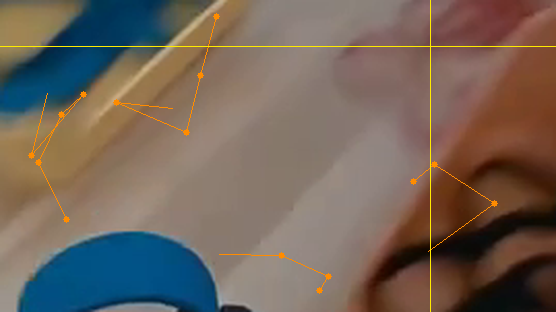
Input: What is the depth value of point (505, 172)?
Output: 14.2 in
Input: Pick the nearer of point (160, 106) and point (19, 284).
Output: point (19, 284)
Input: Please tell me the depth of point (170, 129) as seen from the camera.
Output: 13.5 in
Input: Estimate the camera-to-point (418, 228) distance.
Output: 13.1 in
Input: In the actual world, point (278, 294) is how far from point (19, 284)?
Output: 4.7 in
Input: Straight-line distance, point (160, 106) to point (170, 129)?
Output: 0.6 in
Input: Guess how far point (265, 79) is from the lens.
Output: 14.6 in
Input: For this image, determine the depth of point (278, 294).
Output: 12.2 in
